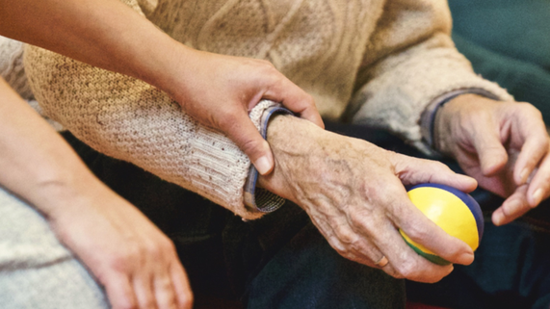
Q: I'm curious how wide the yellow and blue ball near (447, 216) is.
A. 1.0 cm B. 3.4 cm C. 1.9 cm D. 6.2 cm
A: D
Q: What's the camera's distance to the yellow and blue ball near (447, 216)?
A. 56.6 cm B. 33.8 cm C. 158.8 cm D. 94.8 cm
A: A
